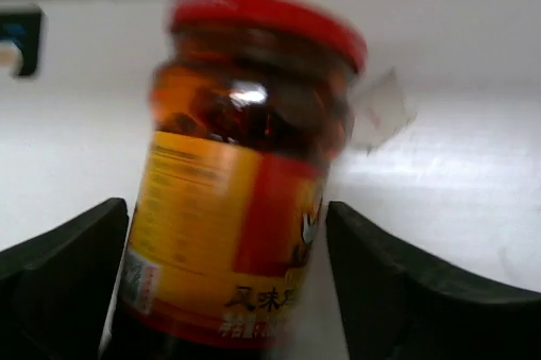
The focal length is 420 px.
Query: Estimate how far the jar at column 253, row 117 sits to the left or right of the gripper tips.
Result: right 0.009 m
